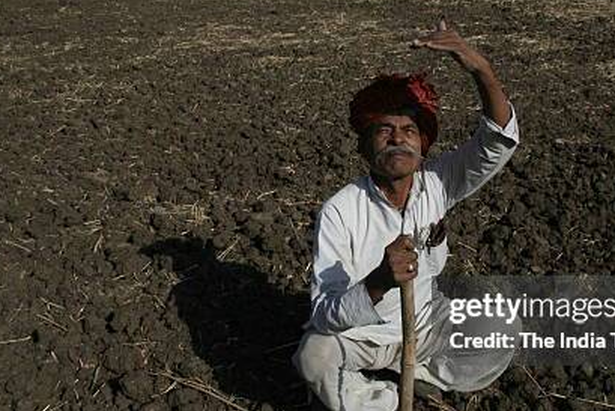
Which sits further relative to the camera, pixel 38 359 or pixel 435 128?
pixel 38 359

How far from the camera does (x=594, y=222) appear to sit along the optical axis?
4.13m

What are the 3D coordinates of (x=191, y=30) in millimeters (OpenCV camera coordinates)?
(-1764, -2669, 10948)

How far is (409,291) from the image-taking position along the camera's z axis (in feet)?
6.81

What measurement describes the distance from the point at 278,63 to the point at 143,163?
3499mm

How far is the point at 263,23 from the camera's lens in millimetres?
11547

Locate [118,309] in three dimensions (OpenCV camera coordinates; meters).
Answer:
(-0.95, 0.52, 3.58)

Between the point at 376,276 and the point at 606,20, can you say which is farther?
the point at 606,20

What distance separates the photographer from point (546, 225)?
4216 mm

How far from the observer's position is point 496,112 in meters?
2.35

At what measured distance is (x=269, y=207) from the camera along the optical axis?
14.9 ft

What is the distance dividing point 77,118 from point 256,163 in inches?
85.4

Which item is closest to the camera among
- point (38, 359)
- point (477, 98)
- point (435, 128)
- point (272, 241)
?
point (435, 128)

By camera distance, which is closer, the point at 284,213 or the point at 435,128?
the point at 435,128

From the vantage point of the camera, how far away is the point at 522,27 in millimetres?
10633

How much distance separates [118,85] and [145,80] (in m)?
0.30

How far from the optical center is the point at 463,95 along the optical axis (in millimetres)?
6953

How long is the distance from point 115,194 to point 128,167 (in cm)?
52

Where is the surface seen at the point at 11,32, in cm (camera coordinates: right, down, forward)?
(-451, -264, 1109)

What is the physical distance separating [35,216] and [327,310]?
2962 millimetres

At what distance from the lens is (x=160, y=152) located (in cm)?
567

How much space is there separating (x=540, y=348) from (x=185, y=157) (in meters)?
3.31

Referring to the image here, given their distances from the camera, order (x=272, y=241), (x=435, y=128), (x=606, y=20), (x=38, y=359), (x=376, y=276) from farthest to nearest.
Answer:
(x=606, y=20), (x=272, y=241), (x=38, y=359), (x=435, y=128), (x=376, y=276)
